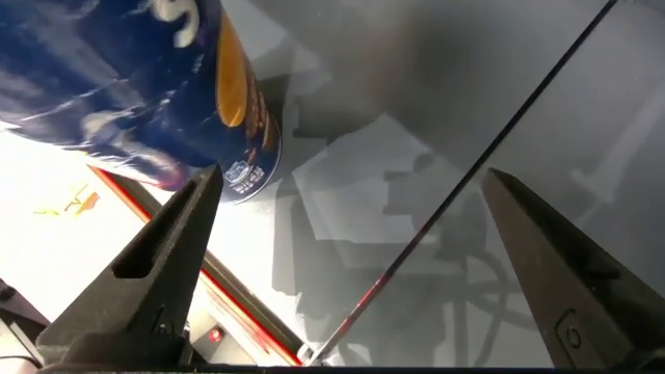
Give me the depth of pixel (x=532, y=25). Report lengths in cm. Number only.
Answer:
22.2
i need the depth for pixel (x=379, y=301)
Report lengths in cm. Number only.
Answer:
17.9
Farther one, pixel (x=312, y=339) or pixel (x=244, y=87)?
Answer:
pixel (x=312, y=339)
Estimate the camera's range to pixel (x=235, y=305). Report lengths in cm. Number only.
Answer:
17.9
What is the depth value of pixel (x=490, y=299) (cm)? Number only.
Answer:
18.0
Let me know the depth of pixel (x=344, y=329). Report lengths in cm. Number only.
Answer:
17.5
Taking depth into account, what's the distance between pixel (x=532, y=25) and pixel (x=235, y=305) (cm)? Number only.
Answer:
25.1
